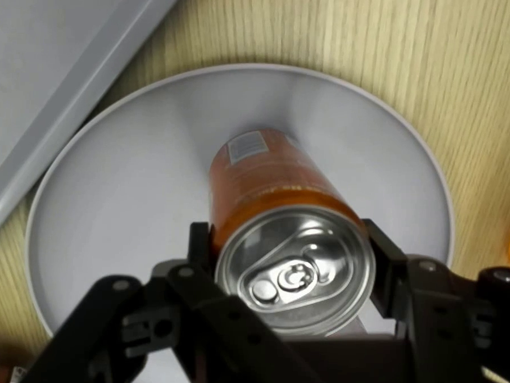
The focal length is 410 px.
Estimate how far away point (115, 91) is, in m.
0.22
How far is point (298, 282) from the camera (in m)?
0.14
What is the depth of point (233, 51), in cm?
21.5
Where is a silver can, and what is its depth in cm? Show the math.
Pixel: (296, 262)
Endpoints: (246, 222), (358, 311)
Span in pixels = √((358 − 246)² + (311 − 222)²) = 143 px
Real span ≈ 5.1 cm
Distance from the camera = focal length × real span ÷ span in pixels = 410 × 5.1 ÷ 143 = 14.6 cm
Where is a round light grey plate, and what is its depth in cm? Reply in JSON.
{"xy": [119, 202], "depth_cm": 24.9}
